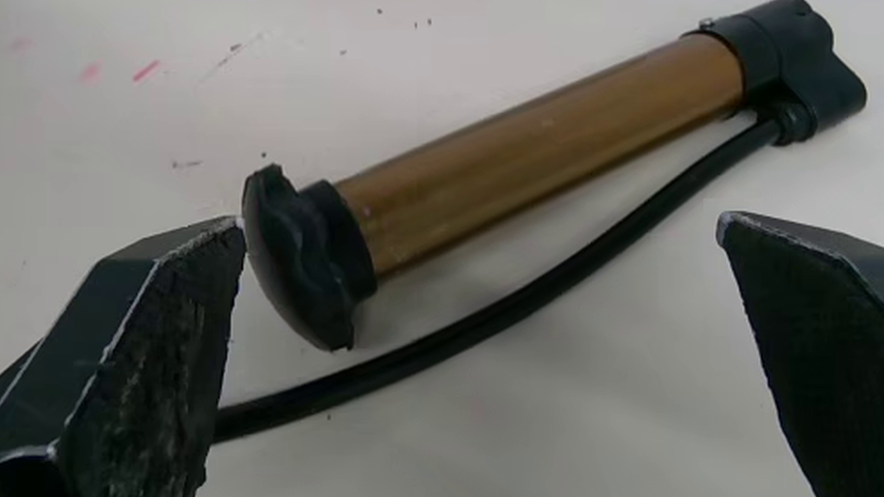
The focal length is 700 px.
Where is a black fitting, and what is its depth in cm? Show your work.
Pixel: (797, 81)
Edges: (747, 12), (833, 124)
Apparent span = √((833 − 747)² + (124 − 12)²) = 141 px
Actual span ≈ 4.3 cm
Distance from the camera = focal length × actual span / apparent span = 700 × 4.3 / 141 = 21.3 cm
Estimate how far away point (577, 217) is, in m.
0.192
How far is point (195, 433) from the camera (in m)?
0.079
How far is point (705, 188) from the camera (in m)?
0.194
